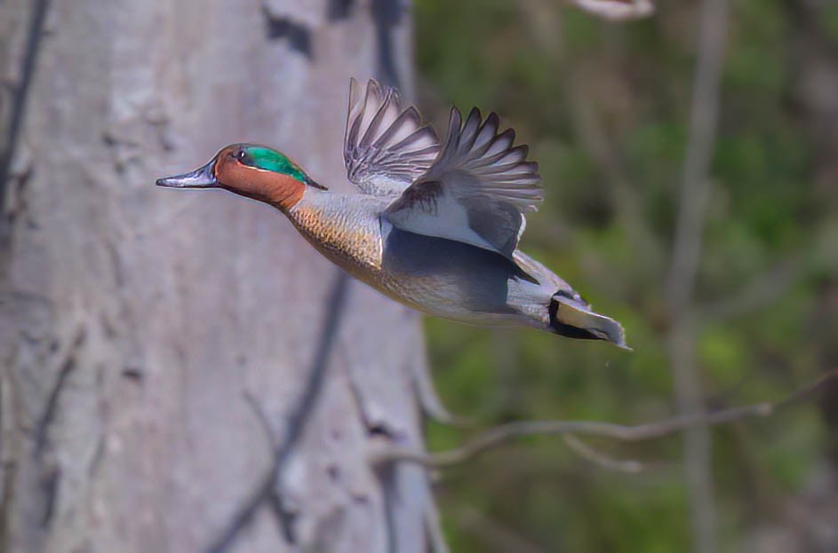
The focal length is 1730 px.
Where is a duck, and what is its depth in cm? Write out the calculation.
Position in the image: (419, 214)
Edges: (227, 146), (622, 327)
Size in pixels = √((622 − 227)² + (327 − 146)²) = 434 px
True size ≈ 30.0 cm
Distance = focal length × true size / size in pixels = 1730 × 30.0 / 434 = 119.6 cm
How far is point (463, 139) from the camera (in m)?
1.094
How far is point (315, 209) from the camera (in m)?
1.193
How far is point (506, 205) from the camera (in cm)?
117.1
